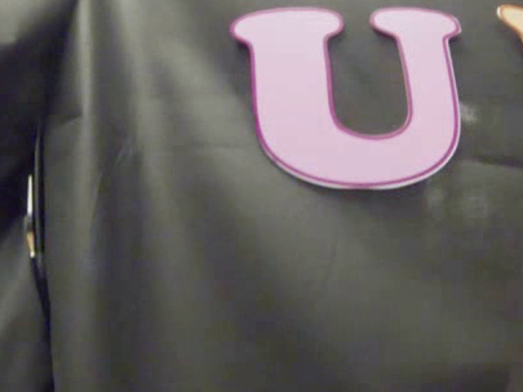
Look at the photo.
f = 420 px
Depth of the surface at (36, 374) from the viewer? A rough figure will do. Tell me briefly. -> About 39 centimeters from the camera.
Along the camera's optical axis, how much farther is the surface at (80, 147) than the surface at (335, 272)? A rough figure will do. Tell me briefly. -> Approximately 6 centimeters.
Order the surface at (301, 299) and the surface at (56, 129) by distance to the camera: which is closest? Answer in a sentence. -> The surface at (301, 299) is closer.
